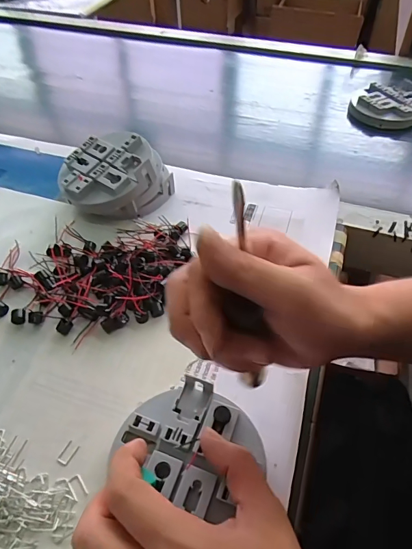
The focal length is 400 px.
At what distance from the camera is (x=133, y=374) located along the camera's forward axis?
313 mm

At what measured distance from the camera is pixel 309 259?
0.220 m

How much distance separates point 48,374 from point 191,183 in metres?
0.270

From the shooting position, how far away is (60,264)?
37.8 centimetres

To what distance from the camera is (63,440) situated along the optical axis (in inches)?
11.20

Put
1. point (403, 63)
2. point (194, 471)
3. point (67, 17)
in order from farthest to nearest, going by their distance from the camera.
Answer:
point (67, 17) > point (403, 63) > point (194, 471)

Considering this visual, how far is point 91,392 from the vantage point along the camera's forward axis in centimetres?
30.7

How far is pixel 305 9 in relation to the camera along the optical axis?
6.261 ft

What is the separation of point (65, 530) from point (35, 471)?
44mm

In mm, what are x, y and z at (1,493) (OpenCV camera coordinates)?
(-133, 143, 258)

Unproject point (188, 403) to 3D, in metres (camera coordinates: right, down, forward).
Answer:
(-0.013, 0.095, 0.290)

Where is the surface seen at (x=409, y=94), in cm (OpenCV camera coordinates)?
(30.4, -26.8, 59.0)

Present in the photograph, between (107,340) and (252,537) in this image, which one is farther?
(107,340)

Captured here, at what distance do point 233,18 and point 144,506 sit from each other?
2376 millimetres

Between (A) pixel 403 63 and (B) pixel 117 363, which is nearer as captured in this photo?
(B) pixel 117 363

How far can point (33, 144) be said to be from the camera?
0.521 m

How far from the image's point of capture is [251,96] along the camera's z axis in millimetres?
934

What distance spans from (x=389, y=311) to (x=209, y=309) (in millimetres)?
117

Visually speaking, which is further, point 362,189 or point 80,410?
point 362,189

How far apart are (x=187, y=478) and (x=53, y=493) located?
0.298 feet

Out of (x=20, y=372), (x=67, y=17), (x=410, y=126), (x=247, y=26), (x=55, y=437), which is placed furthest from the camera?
(x=247, y=26)

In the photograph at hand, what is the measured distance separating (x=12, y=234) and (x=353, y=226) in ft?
1.197

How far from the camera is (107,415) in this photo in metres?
0.295
